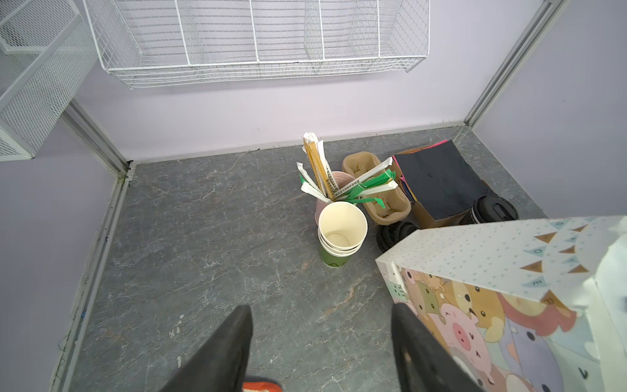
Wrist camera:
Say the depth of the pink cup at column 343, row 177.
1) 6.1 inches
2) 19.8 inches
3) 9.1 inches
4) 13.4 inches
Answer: 2
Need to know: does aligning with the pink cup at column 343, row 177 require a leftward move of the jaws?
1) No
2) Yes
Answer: 1
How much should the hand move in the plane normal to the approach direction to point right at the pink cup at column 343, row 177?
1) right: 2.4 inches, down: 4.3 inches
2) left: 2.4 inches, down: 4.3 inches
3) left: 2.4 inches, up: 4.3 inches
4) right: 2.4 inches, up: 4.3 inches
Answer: 1
